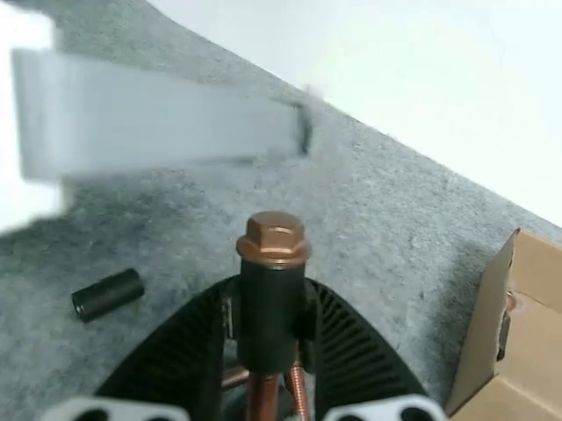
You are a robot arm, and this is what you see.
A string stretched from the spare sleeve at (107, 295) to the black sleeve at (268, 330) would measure 140 mm.
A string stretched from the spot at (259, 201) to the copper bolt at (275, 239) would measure 226 mm.
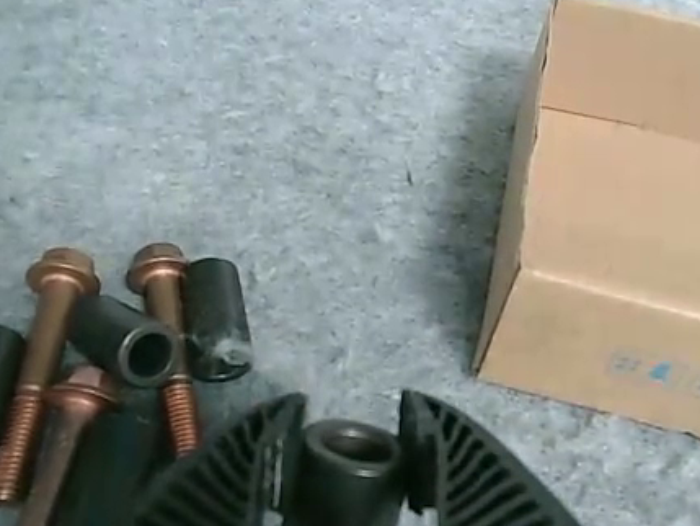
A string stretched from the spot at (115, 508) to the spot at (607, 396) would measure 138 mm.
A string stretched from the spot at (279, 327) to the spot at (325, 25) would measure 176 mm.
